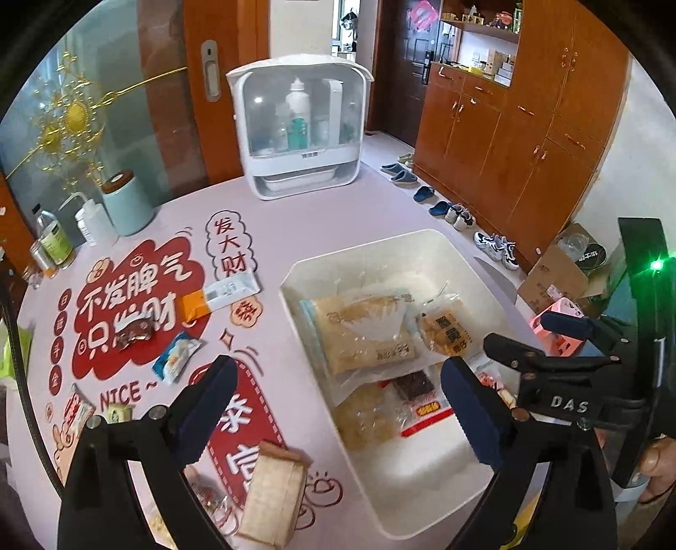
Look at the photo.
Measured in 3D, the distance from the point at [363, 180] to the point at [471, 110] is 144.1 centimeters.
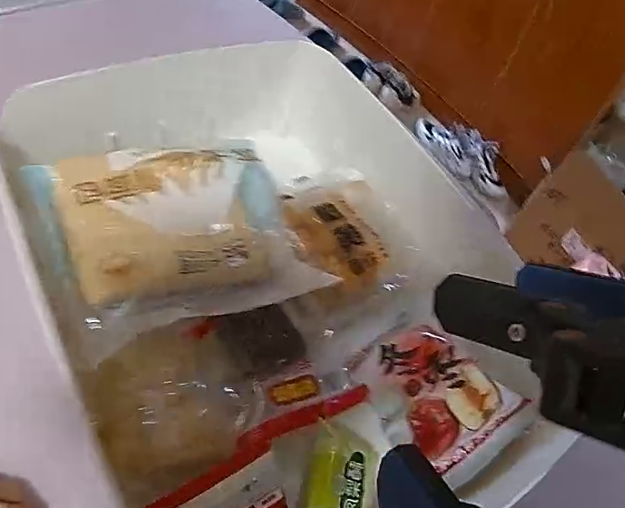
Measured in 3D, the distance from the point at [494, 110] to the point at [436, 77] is 26.1 centimeters.
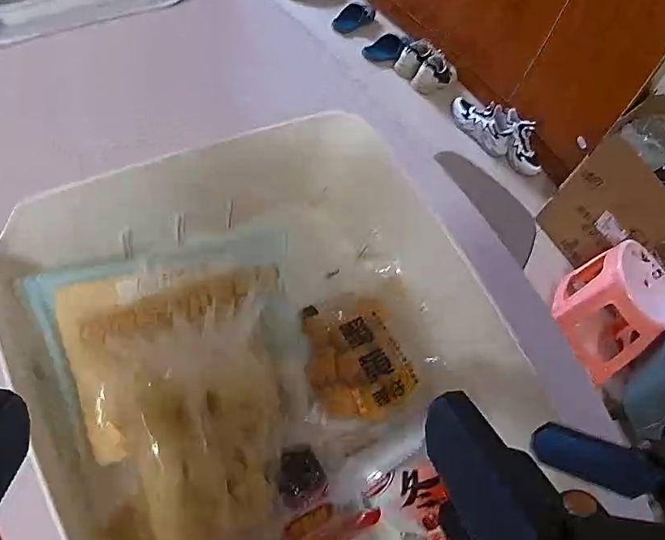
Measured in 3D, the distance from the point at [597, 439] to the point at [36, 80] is 47.4 centimeters.
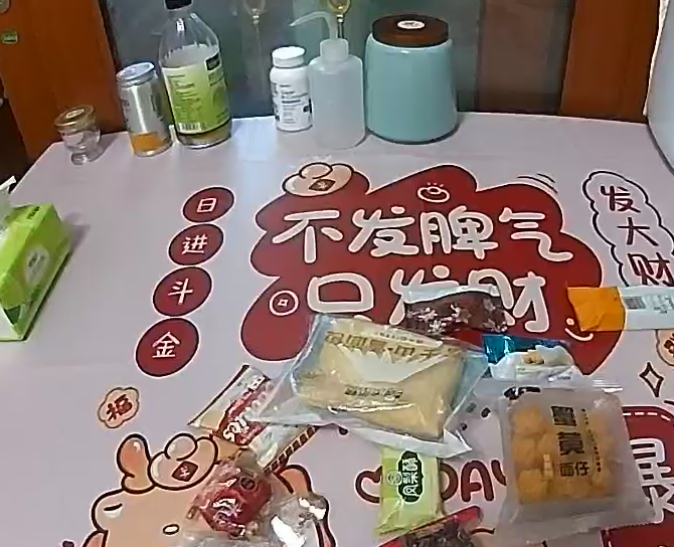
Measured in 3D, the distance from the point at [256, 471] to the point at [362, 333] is 13.5 centimeters.
